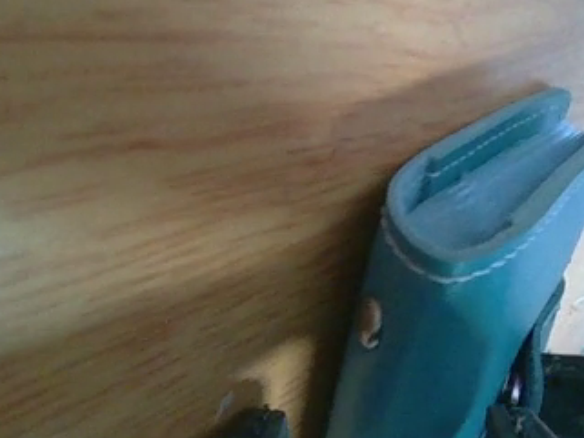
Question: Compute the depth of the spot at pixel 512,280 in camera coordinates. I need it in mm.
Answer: about 86 mm

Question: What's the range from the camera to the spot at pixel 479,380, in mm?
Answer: about 91 mm

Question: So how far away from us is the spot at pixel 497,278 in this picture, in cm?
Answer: about 8.2 cm

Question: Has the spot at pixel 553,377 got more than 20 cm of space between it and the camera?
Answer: no

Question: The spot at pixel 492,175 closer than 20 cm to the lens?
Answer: yes

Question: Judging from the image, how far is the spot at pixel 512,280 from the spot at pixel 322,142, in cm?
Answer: about 2.9 cm

